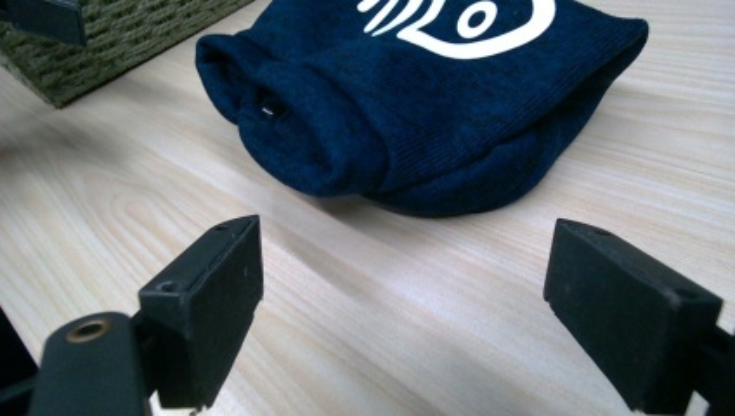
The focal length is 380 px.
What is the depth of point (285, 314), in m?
0.151
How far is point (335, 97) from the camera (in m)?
0.169
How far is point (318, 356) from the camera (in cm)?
13.8
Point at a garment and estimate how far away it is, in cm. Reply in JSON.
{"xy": [434, 104], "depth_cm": 16.3}
